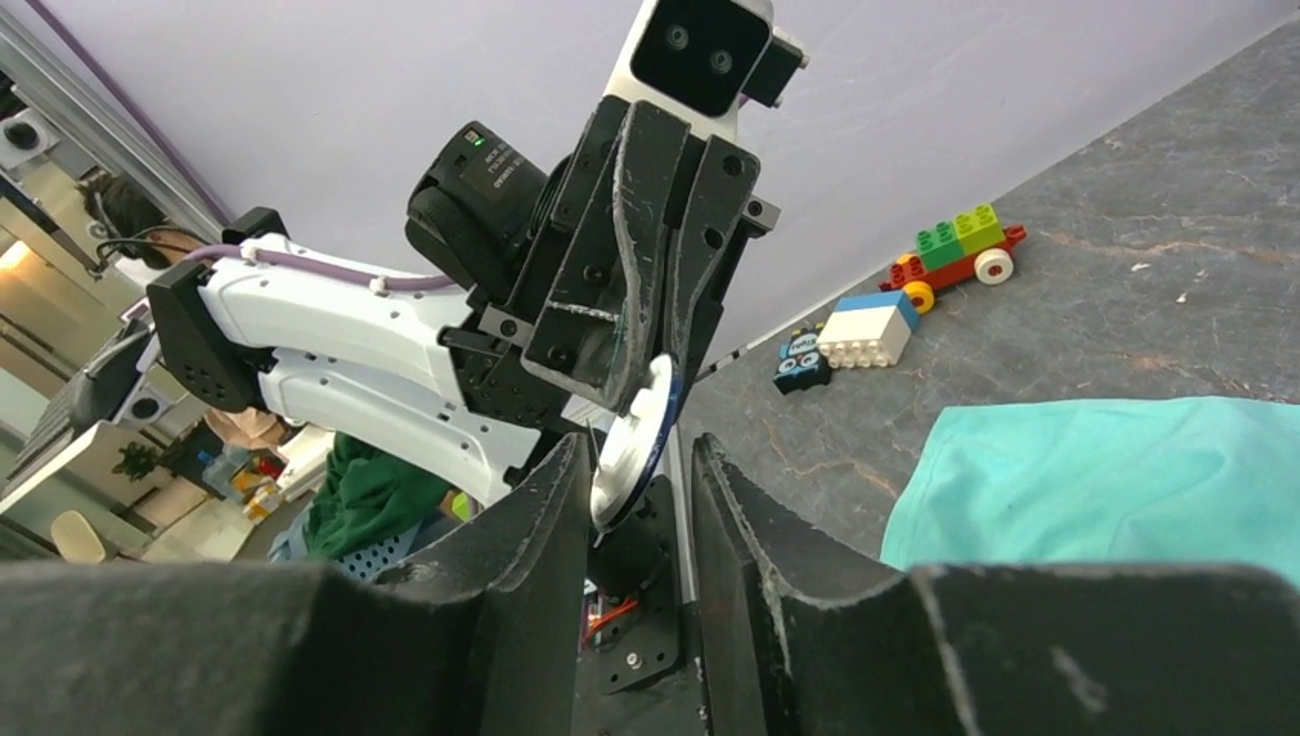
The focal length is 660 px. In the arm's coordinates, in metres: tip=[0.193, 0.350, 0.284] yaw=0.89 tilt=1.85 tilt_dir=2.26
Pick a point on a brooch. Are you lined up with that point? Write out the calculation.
Brooch: pixel (644, 422)
Where the gripper would land if lowered vertically: (639, 444)
Gap right in the image ≈ 0.005 m
Gap up in the image ≈ -0.001 m
Image right, in the arm's axes = (cos(yaw), sin(yaw)) = (cos(0.89), sin(0.89)) = (0.629, 0.777)
Image up, in the arm's axes = (-sin(yaw), cos(yaw)) = (-0.777, 0.629)
Move = gap right × image right + gap up × image up = 0.005 × (0.629, 0.777) + (-0.001) × (-0.777, 0.629) = (0.004, 0.003) m
Goal = tip + move = (0.193, 0.350) + (0.004, 0.003) = (0.197, 0.353) m
Length of the move = √(0.004² + 0.003²) = 0.005 m
Lined up (within 0.02 m)? 0.005 < 0.02, so yes
